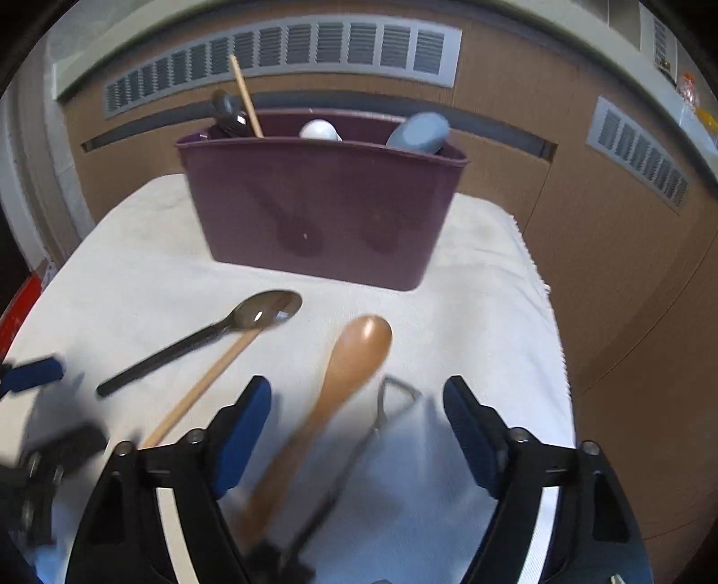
| the wooden spoon at (341, 381) depth value | 14.4 centimetres |
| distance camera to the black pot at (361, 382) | Not visible |
| pixel (461, 156) vs pixel (400, 296) farther | Pixel (400, 296) |
| sensor-to-pixel (225, 229) distance | 18.0 centimetres |
